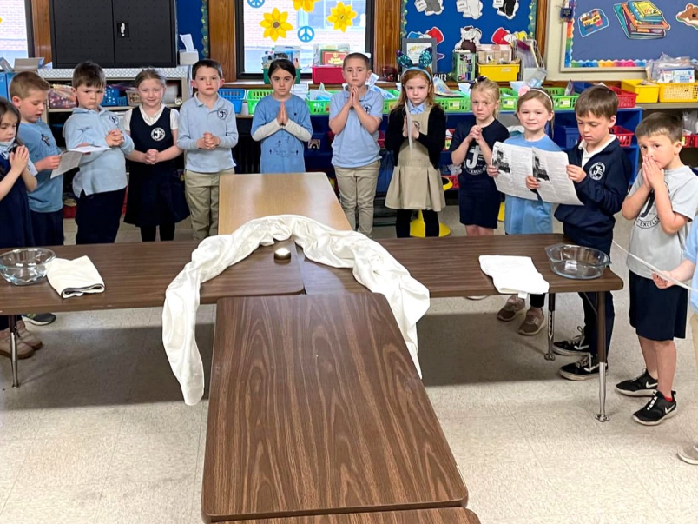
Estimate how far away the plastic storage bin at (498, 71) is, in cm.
637.9
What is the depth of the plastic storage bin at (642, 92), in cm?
639.1
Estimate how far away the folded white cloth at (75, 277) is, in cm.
293.2
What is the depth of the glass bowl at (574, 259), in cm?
316.4
